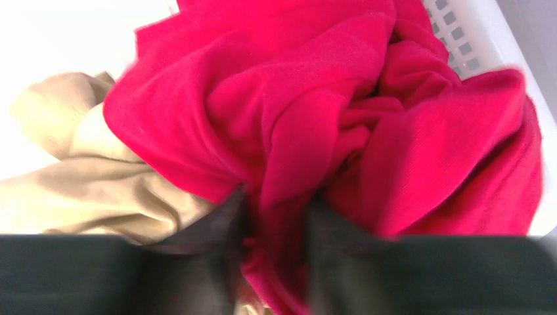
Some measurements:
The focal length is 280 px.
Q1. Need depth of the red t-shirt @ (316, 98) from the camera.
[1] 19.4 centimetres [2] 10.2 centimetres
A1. 2

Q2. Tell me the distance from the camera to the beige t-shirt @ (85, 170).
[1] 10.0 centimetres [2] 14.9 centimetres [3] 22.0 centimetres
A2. 2

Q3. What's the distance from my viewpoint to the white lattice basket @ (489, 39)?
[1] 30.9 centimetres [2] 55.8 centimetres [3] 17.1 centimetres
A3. 3

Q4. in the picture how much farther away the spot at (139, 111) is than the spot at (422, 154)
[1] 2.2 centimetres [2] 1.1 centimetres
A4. 1

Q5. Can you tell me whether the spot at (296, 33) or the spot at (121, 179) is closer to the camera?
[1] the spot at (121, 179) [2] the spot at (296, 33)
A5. 2

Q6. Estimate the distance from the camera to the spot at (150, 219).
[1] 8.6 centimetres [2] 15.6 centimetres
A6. 2

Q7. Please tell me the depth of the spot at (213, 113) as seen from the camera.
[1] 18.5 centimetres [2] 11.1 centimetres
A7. 2

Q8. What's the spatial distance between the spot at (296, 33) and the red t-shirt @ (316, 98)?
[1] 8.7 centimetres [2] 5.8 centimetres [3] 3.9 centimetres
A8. 3

